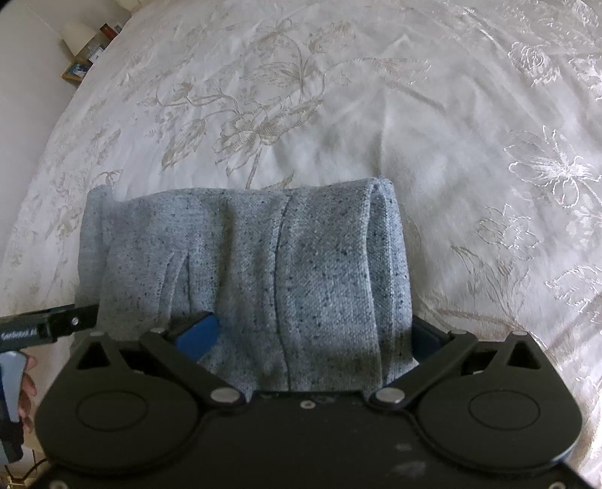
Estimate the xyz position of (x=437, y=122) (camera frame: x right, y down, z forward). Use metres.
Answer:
(0.080, -0.082, 0.149)

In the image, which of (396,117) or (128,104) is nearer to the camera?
(396,117)

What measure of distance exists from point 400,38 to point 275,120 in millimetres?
133

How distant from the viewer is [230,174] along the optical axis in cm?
19.3

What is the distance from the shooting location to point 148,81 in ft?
1.100

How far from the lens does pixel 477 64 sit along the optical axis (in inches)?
5.82

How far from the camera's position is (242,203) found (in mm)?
149

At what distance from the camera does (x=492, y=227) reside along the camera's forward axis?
0.124m

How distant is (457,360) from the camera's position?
6.8 centimetres

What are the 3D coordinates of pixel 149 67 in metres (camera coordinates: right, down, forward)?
(-0.282, -0.336, 0.364)

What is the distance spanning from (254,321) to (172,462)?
0.289ft

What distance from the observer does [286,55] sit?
0.714ft

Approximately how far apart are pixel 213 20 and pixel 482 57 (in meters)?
0.421

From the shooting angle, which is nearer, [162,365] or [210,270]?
[162,365]

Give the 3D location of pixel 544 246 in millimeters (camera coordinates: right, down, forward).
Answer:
(125, -4, 110)

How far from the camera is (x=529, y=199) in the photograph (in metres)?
0.119

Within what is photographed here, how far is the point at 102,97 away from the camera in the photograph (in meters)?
0.439

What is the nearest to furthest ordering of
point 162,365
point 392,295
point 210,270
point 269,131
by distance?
1. point 162,365
2. point 392,295
3. point 210,270
4. point 269,131

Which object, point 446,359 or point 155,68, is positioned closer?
point 446,359

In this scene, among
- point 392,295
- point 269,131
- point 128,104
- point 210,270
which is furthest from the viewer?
point 128,104

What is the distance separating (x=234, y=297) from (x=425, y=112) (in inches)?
6.21

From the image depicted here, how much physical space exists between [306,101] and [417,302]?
0.159 metres

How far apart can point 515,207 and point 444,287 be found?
6.1cm
